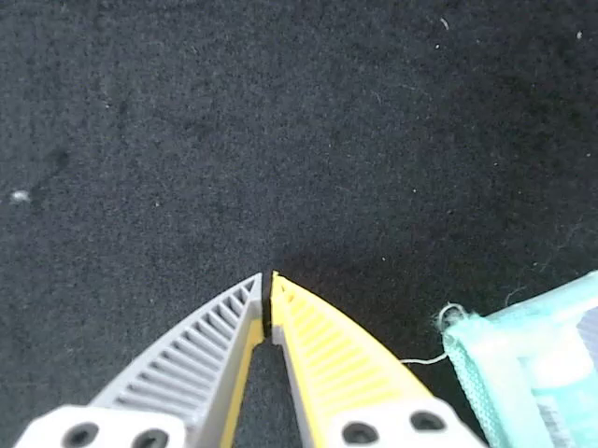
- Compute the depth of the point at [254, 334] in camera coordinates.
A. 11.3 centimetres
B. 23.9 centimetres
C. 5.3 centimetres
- A
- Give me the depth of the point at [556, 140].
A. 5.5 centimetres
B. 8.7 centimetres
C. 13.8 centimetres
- C
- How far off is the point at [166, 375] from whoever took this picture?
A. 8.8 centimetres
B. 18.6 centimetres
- A
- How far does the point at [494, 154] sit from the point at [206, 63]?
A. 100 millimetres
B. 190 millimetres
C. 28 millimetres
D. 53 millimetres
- A
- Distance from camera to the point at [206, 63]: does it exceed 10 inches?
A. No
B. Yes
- A
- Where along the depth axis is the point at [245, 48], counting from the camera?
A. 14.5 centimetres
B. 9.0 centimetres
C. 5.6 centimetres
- A
